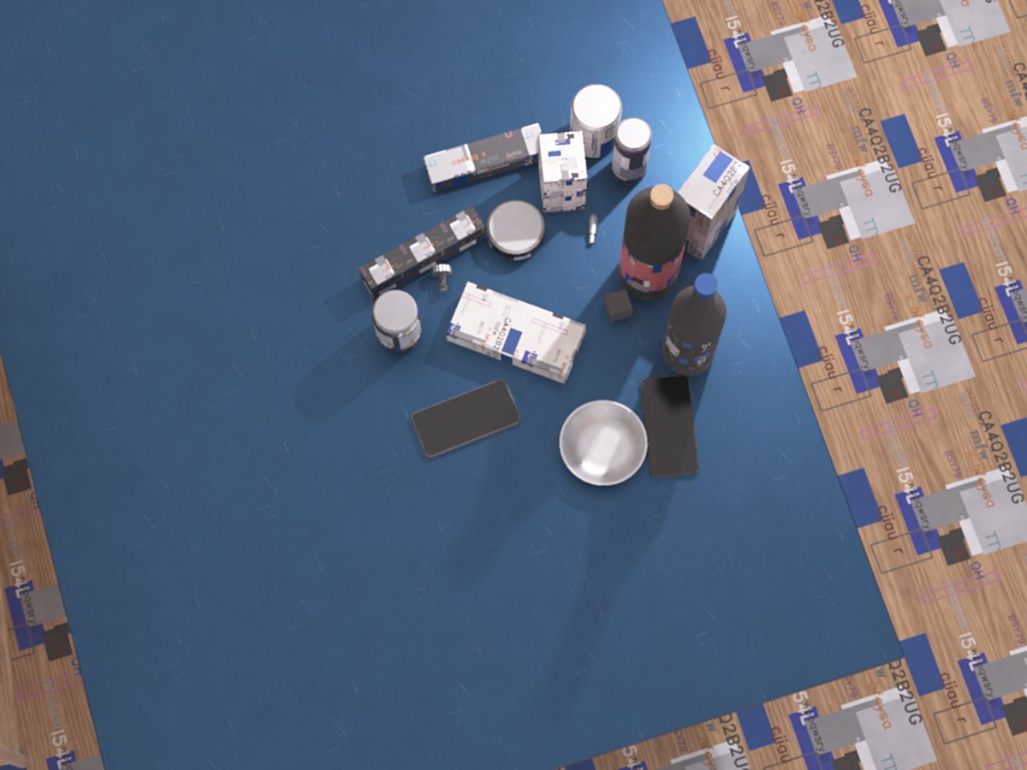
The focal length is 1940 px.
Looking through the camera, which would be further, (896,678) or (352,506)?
(896,678)

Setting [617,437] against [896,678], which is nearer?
[617,437]

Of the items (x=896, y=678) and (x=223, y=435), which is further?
(x=896, y=678)

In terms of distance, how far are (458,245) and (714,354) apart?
409mm

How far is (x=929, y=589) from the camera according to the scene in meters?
3.38

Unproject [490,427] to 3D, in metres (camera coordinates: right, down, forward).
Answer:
(-0.033, 0.061, 2.804)

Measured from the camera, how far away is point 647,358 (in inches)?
111.77

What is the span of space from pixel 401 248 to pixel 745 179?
508mm

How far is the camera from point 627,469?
2.78 metres

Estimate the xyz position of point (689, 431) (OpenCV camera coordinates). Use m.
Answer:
(0.254, 0.067, 2.800)

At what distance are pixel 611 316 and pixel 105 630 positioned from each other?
0.85 metres

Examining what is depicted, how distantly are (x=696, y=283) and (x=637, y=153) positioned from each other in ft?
1.06

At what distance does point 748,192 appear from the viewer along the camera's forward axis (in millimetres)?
3586

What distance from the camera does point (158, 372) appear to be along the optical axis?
2.84 meters

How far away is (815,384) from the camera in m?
3.48

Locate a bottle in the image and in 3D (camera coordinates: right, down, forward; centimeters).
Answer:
(694,327), at (24.6, -7.9, 263.7)

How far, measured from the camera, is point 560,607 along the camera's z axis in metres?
2.74

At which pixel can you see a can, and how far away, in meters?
[515, 229], 2.859 meters

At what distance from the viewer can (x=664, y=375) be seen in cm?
283.2
